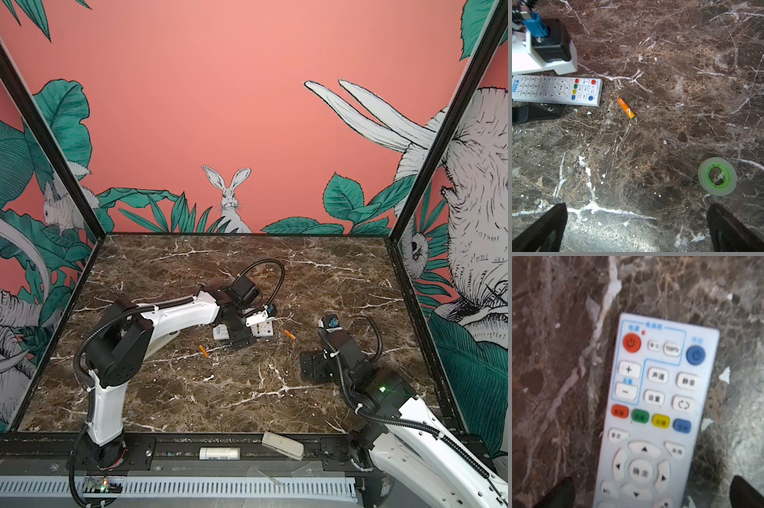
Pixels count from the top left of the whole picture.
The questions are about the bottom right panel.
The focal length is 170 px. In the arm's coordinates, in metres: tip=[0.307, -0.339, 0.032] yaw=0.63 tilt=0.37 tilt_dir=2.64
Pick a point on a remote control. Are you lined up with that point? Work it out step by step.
Remote control: at (650, 425)
Where the gripper would land: (649, 486)
Error right in the picture ≈ 0.001 m
Error up in the picture ≈ 0.033 m
Picture right, in the arm's axes = (cos(yaw), sin(yaw)) = (cos(0.63), sin(0.63)) = (0.808, 0.589)
Picture up, in the arm's axes = (-sin(yaw), cos(yaw)) = (-0.589, 0.808)
Move = error right × picture right + error up × picture up = 0.001 × (0.808, 0.589) + 0.033 × (-0.589, 0.808) = (-0.019, 0.027) m
Goal = tip + move = (0.307, -0.339) + (-0.019, 0.027) = (0.288, -0.312) m
Length of the move = √((-0.019)² + 0.027²) = 0.033 m
Lined up (within 0.02 m)? 0.033 ≥ 0.02, so no
